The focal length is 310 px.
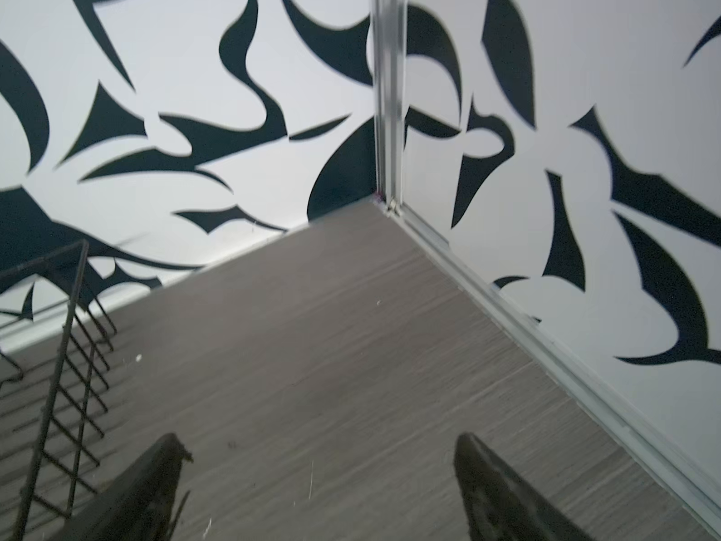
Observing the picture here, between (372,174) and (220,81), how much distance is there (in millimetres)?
277

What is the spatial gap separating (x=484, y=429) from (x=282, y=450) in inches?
7.12

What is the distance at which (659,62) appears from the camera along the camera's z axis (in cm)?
22.9

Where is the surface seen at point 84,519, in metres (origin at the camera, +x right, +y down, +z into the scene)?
(-0.056, 0.048, 0.054)

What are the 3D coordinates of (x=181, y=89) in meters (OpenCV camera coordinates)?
(-0.219, -0.207, 0.345)

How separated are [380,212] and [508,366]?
0.280 meters

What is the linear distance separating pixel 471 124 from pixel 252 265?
33.5 cm

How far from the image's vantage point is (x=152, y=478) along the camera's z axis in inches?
2.69

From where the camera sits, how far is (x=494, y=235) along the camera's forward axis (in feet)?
1.345

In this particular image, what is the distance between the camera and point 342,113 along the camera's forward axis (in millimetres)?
464

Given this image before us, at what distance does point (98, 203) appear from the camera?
35.9 cm

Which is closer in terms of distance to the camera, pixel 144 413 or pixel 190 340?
pixel 144 413

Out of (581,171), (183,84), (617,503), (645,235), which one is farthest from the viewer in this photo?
(183,84)

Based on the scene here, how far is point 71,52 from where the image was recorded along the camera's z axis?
0.918 feet

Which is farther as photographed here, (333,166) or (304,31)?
(333,166)

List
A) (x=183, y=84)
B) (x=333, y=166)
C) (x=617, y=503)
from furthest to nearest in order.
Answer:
(x=333, y=166), (x=183, y=84), (x=617, y=503)

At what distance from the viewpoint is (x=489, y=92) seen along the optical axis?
0.341 m

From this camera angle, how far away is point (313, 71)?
16.19 inches

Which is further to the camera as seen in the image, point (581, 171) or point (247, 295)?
point (247, 295)

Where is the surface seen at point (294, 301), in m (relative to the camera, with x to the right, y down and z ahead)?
(-0.090, 0.038, 0.393)

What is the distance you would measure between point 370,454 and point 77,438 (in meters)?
0.299

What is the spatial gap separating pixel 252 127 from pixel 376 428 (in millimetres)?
385

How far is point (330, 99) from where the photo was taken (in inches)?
17.44
